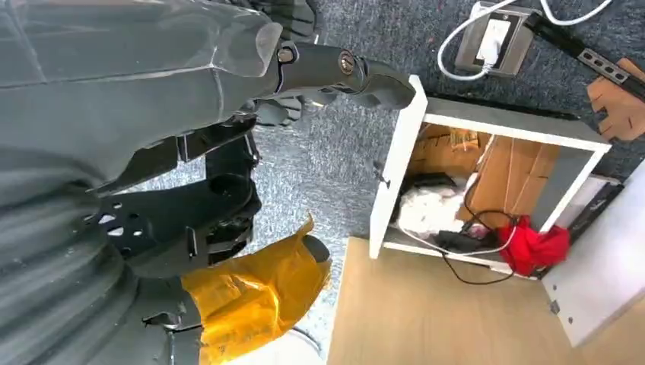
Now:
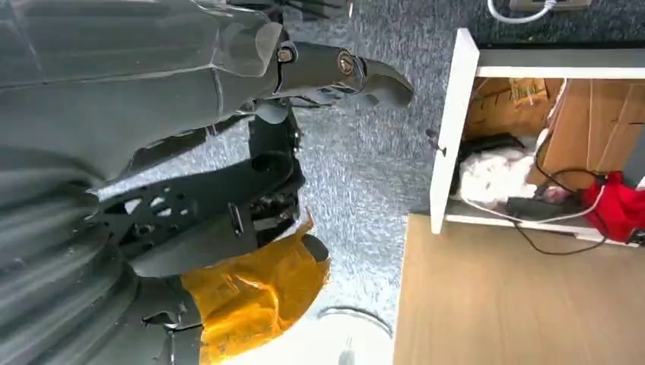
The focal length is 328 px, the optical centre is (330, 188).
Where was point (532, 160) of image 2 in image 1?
[462, 199]
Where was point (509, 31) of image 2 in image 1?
[453, 85]
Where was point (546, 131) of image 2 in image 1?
[475, 175]
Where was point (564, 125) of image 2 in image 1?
[490, 172]
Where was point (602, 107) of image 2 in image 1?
[520, 160]
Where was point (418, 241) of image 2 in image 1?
[356, 263]
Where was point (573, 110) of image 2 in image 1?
[498, 160]
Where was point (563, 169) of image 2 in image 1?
[486, 210]
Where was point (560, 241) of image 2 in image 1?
[478, 272]
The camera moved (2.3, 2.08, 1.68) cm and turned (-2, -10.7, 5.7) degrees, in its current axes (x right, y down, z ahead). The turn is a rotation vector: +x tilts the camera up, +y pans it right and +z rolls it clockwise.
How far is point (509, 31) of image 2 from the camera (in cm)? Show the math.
Same point in image 1: (453, 85)
Lens distortion: small
Without the rotation = (453, 85) rotated by (2, 10.7, -5.7) degrees = (518, 46)
Disparity in y = 46 - 31 = 15 px
Pixels from centre = 46 - 188 = -142 px
Depth = (focal length · move down - pixels from centre · move ahead) / disparity = (328 · 2.08 - (-142) · 1.68) / 15 = (682.24 - (-238.56)) / 15 = 920.8 / 15 = 61.4 cm
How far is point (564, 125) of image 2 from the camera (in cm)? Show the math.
Same point in image 1: (490, 172)
Lens distortion: small
Without the rotation = (490, 172) rotated by (2, 10.7, -5.7) degrees = (572, 137)
Disparity in y = 137 - 125 = 12 px
Pixels from centre = 137 - 188 = -51 px
Depth = (focal length · move down - pixels from centre · move ahead) / disparity = (328 · 2.08 - (-51) · 1.68) / 12 = (682.24 - (-85.68)) / 12 = 767.92 / 12 = 64.0 cm
